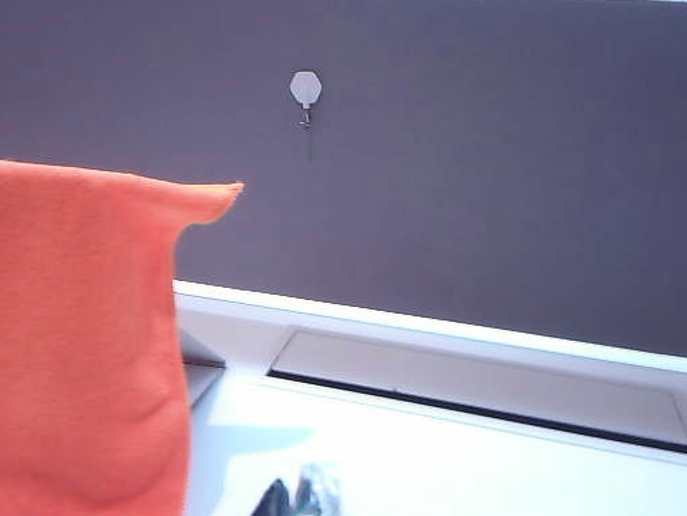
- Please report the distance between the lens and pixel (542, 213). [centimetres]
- approximately 58.0 cm
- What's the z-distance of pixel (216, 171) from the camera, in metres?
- approximately 0.651 m
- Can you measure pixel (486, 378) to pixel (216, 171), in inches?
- approximately 13.6 in
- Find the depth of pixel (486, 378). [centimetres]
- approximately 58.4 cm
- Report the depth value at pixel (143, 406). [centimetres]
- approximately 37.1 cm
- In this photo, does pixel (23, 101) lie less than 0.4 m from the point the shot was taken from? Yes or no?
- no
